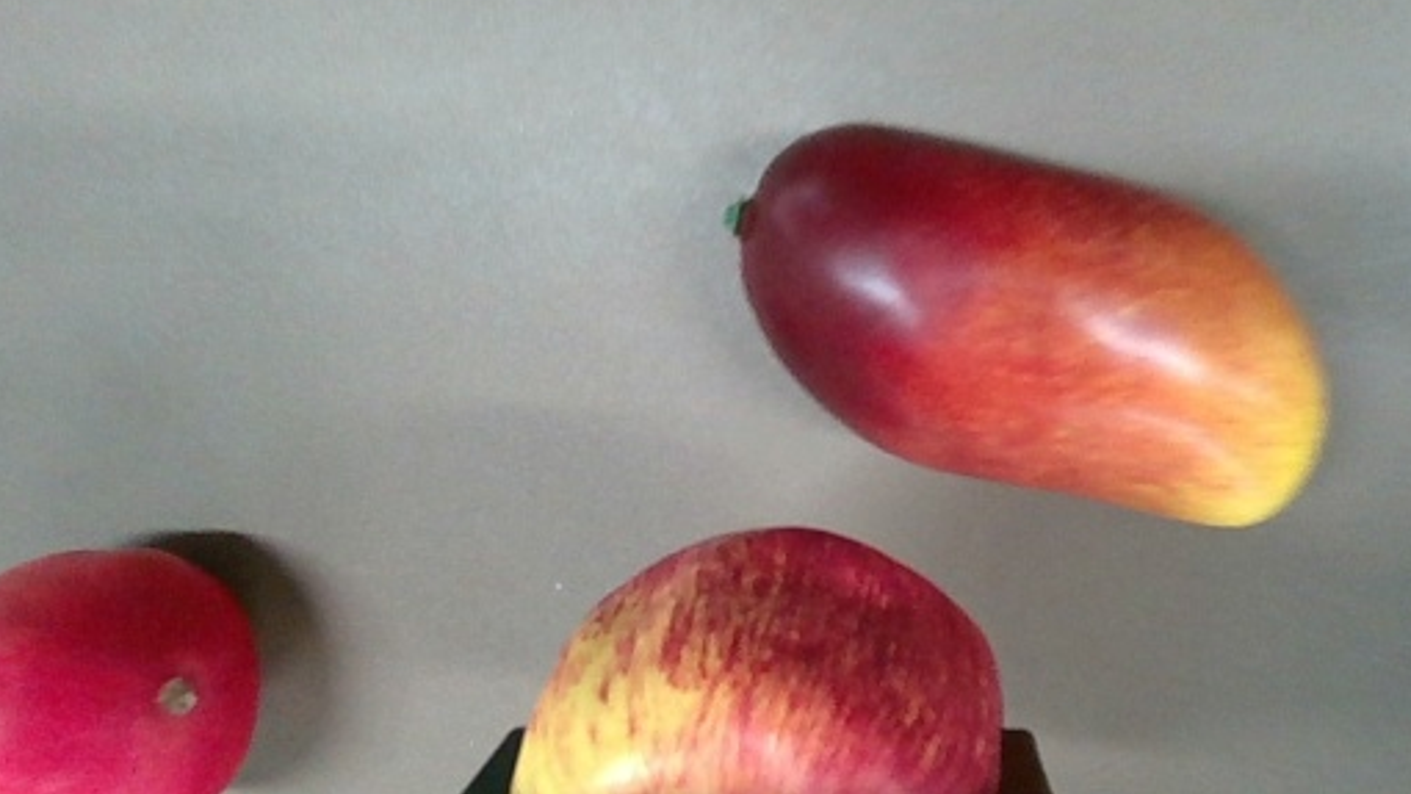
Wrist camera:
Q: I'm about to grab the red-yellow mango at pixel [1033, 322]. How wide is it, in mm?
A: Somewhere near 61 mm.
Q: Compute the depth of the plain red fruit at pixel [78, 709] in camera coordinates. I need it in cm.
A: Maybe 23.4 cm.
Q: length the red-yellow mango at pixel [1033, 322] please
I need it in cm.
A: Somewhere around 11.7 cm.
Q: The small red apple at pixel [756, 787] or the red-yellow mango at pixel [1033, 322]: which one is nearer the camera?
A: The small red apple is closest.
